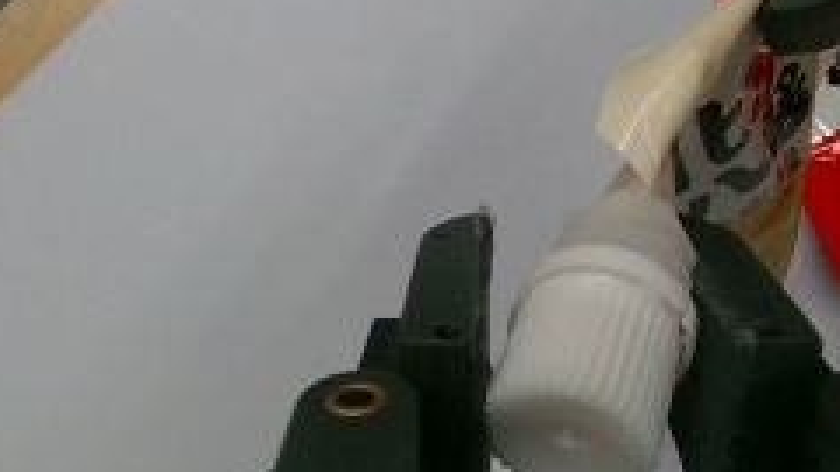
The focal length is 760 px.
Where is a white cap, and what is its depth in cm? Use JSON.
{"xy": [600, 347], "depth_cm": 7.8}
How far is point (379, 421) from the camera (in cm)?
6.9
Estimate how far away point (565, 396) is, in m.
0.075
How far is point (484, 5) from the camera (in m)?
0.345
